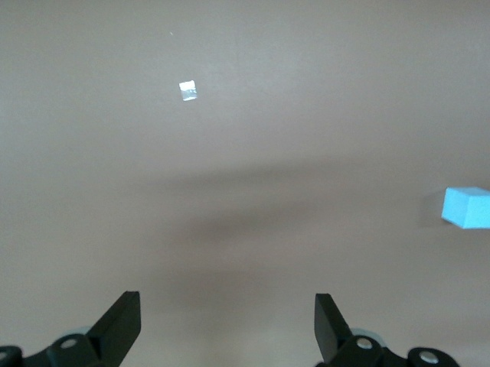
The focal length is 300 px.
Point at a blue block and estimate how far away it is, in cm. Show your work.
Pixel: (467, 204)
Endpoints: (465, 187), (465, 228)
Apparent size = 228 − 187 = 41 px
True size ≈ 7.5 cm
Distance = focal length × true size ÷ apparent size = 300 × 7.5 ÷ 41 = 54.9 cm
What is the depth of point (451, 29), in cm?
48.5
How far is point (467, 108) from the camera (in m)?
0.518
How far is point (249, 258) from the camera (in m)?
0.578
